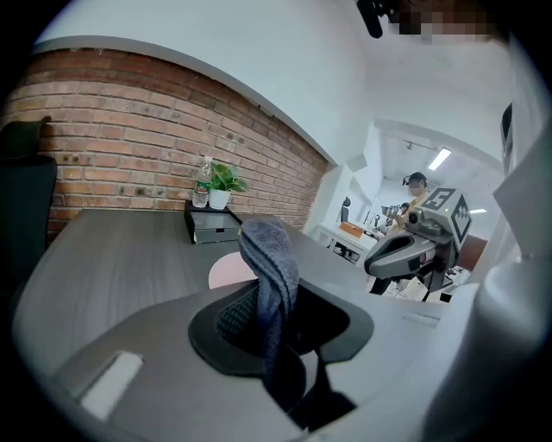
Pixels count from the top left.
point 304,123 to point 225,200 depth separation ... 12.8 cm
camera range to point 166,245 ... 34.5 cm
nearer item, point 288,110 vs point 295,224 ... point 288,110
